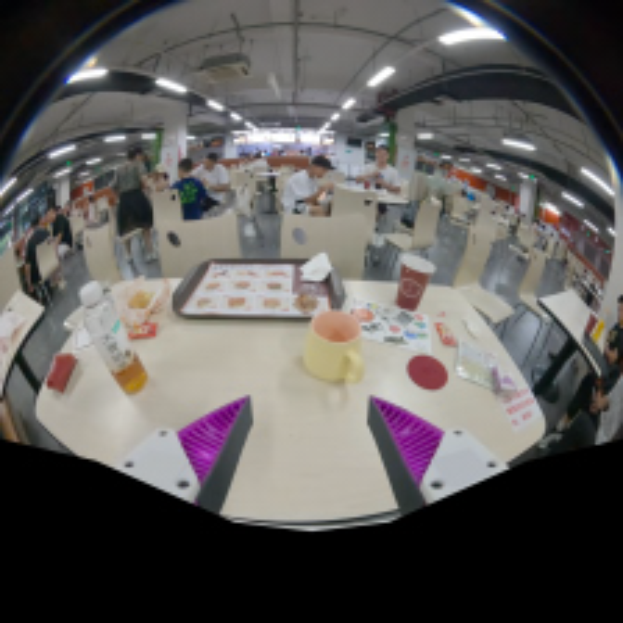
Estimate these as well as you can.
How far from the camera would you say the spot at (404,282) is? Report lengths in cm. Approximately 56.7 cm.
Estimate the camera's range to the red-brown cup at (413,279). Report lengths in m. I'd say 0.545 m.
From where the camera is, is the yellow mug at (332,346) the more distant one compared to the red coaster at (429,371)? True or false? False
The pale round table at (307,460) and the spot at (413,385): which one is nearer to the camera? That would be the pale round table at (307,460).
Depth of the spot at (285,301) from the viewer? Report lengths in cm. Close to 58.1 cm.
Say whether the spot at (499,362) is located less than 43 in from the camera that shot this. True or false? True
